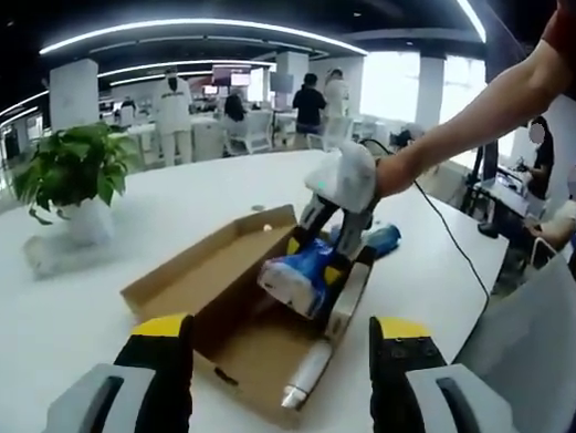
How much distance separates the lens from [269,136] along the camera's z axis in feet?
10.407

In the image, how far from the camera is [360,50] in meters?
4.757

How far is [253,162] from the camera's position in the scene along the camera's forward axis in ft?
3.609

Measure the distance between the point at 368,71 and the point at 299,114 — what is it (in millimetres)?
3525

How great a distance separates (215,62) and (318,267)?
6987 millimetres

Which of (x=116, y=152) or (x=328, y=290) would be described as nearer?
(x=328, y=290)

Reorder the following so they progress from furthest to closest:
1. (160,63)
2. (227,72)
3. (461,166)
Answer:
1. (160,63)
2. (227,72)
3. (461,166)

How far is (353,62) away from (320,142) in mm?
4012

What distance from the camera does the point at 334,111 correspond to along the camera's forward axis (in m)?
3.095

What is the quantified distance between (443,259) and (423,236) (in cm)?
10.5

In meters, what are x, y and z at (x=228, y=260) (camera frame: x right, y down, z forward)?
(-0.100, 0.074, 0.380)

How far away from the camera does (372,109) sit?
17.216 feet

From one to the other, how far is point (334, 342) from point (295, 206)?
45.5cm

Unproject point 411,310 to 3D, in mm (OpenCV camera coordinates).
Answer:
(225, 167, 355)

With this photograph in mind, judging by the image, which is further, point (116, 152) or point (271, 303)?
point (116, 152)

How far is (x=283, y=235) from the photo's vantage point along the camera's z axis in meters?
0.397

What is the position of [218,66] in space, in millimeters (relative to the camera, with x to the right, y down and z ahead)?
(-990, -2199, 2828)

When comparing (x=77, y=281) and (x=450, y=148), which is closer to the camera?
(x=450, y=148)

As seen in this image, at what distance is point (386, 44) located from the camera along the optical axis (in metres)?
4.208

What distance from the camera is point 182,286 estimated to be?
13.39 inches

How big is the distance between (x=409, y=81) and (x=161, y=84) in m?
5.045

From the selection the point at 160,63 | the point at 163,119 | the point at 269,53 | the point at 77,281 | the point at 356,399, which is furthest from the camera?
the point at 269,53

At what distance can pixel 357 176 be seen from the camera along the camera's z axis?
24.4cm
